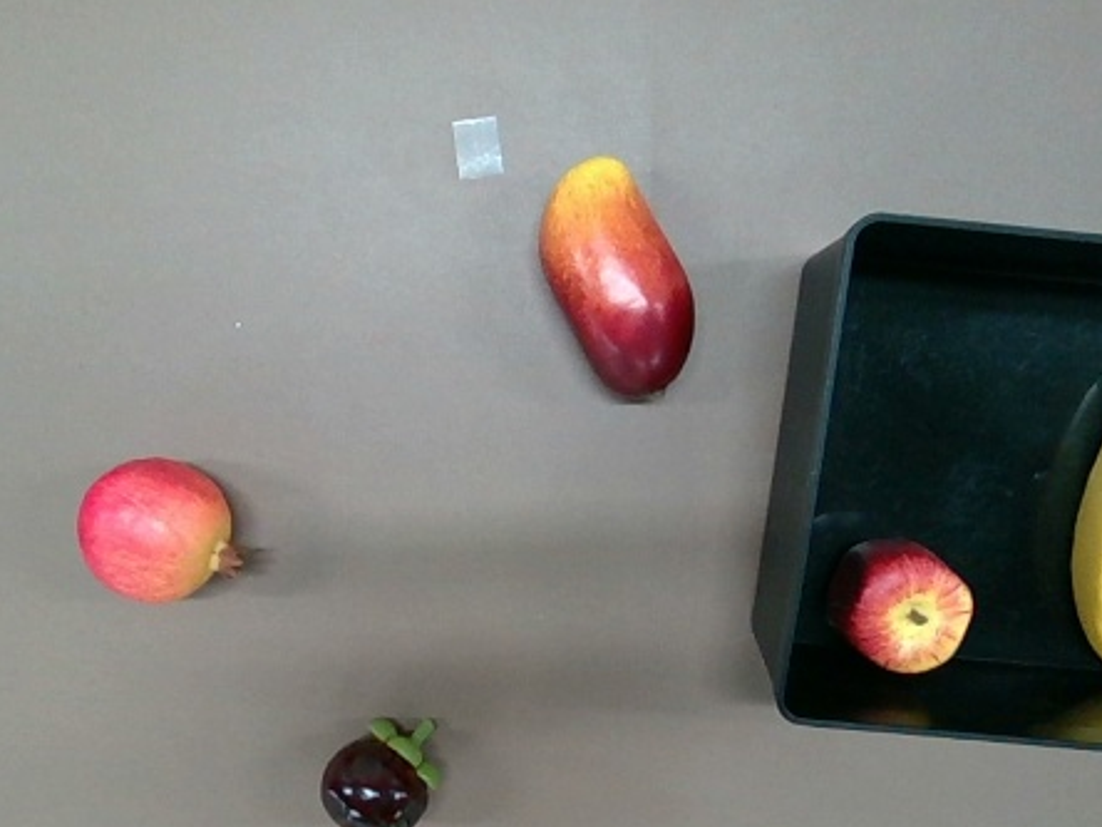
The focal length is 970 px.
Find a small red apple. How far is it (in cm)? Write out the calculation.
Position in the image: (897, 599)
Edge pixels: (839, 564), (958, 644)
Apparent span = √((958 − 839)² + (644 − 564)²) = 143 px
Physical span ≈ 7.2 cm
Depth = focal length × physical span / apparent span = 970 × 7.2 / 143 = 48.8 cm
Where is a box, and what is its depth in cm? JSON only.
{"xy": [969, 356], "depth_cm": 52.6}
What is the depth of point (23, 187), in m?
0.516
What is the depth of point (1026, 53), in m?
0.493
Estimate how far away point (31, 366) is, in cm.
53.6
